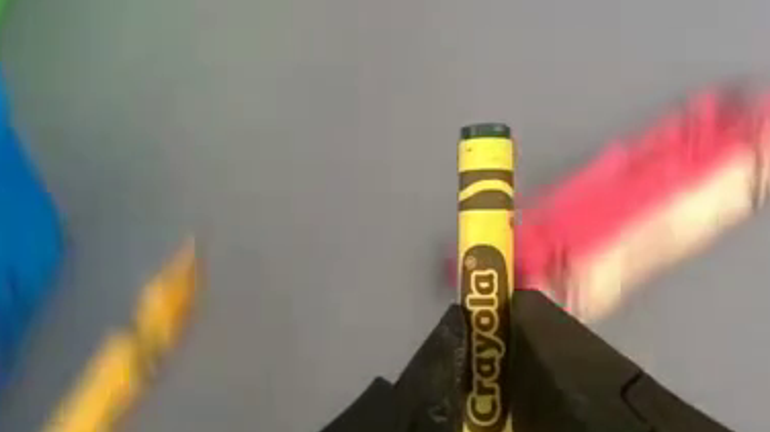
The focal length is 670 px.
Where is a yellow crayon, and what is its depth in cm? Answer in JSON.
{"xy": [125, 363], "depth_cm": 14.6}
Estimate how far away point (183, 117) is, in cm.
17.0
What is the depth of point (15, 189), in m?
0.14
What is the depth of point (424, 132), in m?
0.17
